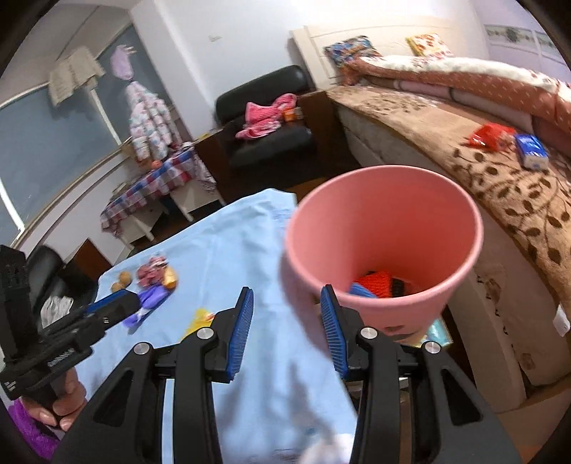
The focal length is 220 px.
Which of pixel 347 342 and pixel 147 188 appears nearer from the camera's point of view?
pixel 347 342

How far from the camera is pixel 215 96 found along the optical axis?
164.4cm

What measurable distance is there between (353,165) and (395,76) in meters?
0.681

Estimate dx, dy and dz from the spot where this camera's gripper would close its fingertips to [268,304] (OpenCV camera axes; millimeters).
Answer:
(-20, 37, 96)

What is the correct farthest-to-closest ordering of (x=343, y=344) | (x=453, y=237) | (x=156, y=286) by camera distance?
(x=156, y=286) → (x=453, y=237) → (x=343, y=344)

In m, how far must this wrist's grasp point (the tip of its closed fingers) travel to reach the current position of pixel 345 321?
0.049

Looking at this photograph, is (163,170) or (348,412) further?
(163,170)

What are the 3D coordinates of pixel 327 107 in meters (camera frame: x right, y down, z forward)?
(0.241, -0.749, 1.113)

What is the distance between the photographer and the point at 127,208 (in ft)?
5.139

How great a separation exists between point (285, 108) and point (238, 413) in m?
1.673

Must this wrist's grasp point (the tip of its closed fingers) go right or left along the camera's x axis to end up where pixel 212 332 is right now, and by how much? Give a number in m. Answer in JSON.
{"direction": "left", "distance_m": 0.030}

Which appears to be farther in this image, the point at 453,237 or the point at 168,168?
the point at 168,168

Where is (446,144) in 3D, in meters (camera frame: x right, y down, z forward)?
(0.315, -0.180, 0.320)

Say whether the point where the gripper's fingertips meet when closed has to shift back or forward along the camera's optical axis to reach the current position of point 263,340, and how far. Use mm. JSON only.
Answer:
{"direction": "forward", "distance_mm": 68}

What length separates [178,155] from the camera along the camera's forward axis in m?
1.373

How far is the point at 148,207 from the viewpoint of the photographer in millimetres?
1853

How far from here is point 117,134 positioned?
1.818 m

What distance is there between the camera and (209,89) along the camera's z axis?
5.256ft

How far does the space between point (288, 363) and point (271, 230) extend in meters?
0.204

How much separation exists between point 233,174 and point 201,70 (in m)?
1.178

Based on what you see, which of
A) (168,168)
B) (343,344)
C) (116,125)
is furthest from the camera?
(116,125)

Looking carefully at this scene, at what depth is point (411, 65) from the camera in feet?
1.907

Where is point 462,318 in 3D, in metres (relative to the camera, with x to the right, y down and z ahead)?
(0.417, 0.196, 0.368)

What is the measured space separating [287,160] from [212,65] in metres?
1.256

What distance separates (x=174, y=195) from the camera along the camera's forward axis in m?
1.559

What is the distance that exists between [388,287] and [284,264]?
188 mm

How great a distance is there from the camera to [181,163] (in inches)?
53.63
